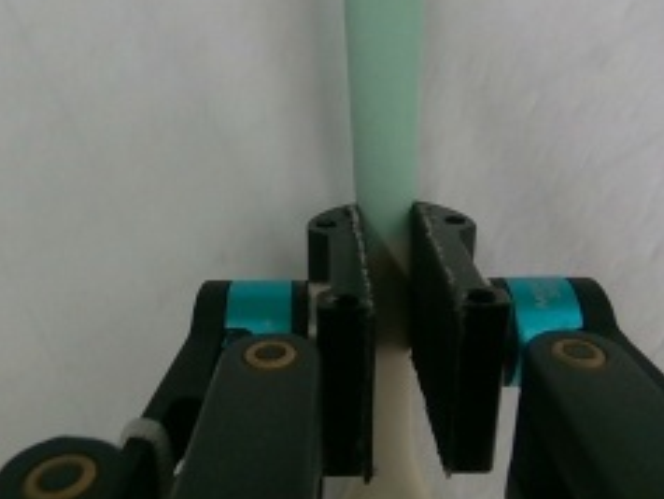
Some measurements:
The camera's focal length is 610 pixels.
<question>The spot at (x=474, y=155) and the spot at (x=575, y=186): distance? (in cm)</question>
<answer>2.0cm</answer>
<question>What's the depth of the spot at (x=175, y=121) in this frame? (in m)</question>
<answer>0.114m</answer>
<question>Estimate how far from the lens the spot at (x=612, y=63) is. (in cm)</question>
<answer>11.4cm</answer>
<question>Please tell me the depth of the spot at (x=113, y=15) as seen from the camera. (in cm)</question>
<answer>11.5cm</answer>
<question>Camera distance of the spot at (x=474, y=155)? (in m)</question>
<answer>0.114m</answer>
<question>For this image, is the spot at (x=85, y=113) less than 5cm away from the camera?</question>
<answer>no</answer>
